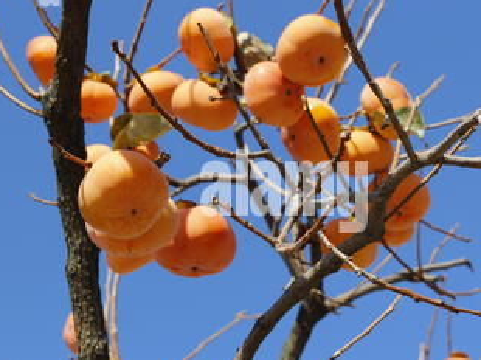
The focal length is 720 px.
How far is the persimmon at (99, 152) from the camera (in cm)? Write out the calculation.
Endpoints: (86, 162), (108, 146)
True span ≈ 6.3 cm
Apparent span = √((108 - 86)² + (162 - 146)²) = 27 px
Distance from the camera = focal length × true span / apparent span = 720 × 6.3 / 27 = 168.0 cm
